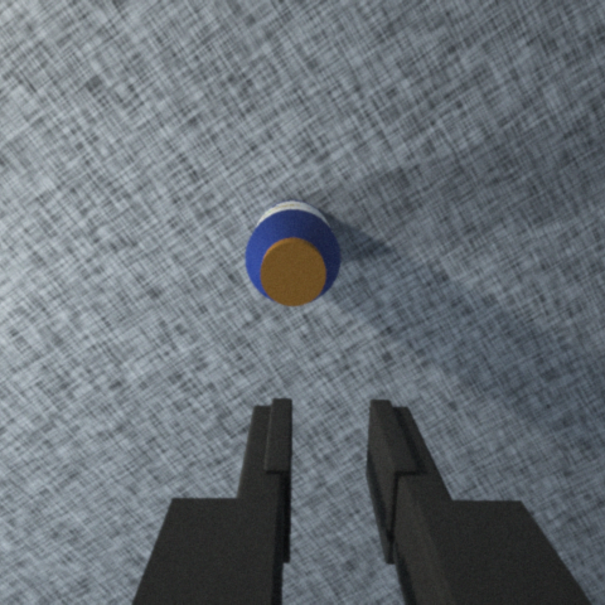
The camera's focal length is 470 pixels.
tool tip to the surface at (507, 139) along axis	20.8 cm
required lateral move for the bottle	left
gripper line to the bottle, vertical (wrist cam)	3.6 cm up
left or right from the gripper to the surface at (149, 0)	left
